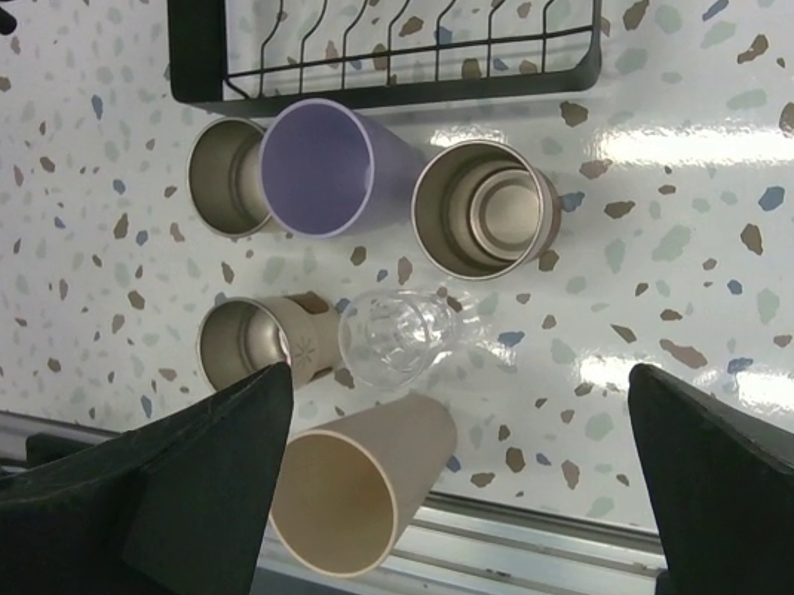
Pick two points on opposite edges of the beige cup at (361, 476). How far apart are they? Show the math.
Real size: about 7.9 cm
Edge pixels: (299, 435), (414, 512)
Size in the image = sqrt((414 - 299)^2 + (512 - 435)^2) = 138 px
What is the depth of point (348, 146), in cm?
38.1
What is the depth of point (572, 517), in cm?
41.4
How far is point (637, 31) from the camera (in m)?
0.362
